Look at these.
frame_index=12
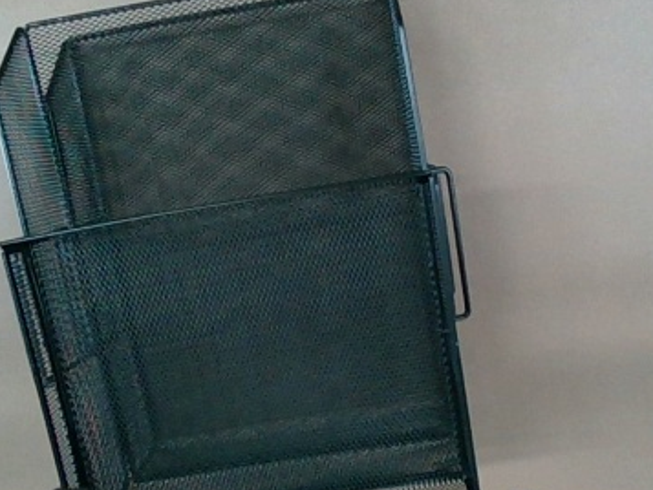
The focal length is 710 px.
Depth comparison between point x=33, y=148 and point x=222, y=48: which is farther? Point x=222, y=48 is the farther one.
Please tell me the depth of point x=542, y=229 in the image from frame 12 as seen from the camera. It's roughly 54 cm from the lens.
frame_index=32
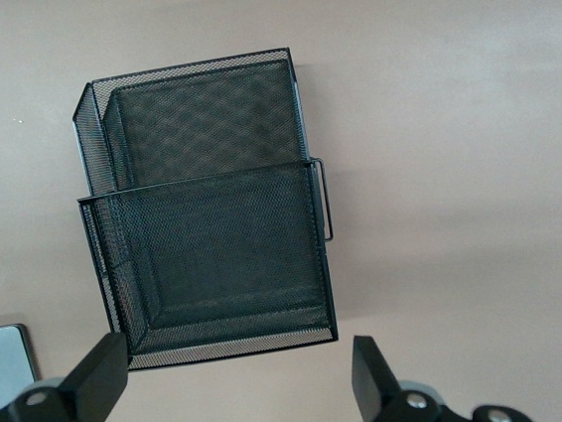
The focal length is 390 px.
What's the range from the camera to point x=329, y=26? Point x=329, y=26 sits about 51 cm away.
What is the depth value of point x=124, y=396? Approximately 59 cm.
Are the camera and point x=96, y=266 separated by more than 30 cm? Yes
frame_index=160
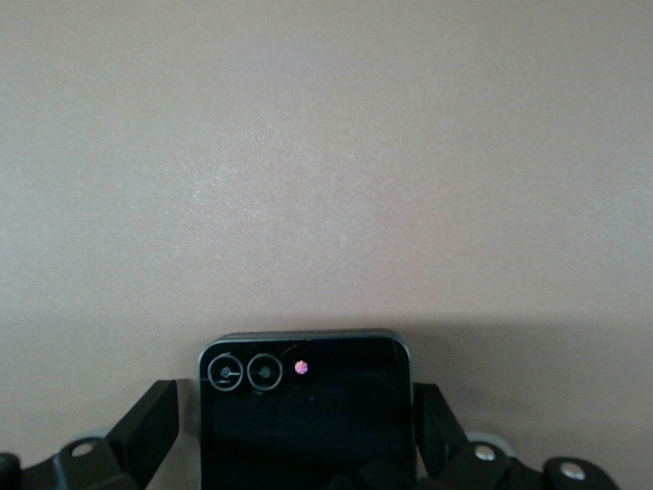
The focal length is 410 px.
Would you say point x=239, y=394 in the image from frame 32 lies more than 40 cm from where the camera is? Yes
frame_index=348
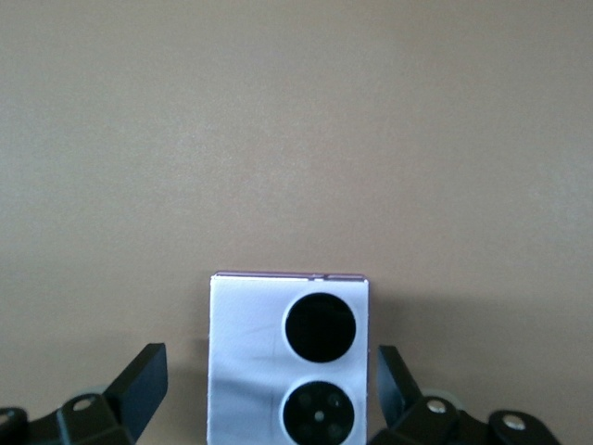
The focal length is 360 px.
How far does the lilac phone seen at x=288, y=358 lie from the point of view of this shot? It's about 15 cm away.
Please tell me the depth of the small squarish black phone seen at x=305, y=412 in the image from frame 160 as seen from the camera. The small squarish black phone seen at x=305, y=412 in the image from frame 160 sits about 13 cm away.
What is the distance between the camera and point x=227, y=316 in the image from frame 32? That's 53 cm.
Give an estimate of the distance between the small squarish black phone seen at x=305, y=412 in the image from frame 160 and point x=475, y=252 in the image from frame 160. Roughly 8 cm.
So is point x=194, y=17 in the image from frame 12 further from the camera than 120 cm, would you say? No
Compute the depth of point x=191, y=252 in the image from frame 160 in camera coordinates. 16 cm, roughly.
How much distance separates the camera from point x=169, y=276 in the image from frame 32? Roughly 54 cm.
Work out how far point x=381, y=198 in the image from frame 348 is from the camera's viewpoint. 18 cm, roughly.
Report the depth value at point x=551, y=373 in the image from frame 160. Maybe 14 cm.
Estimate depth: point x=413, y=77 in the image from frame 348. Depth: 19 cm.
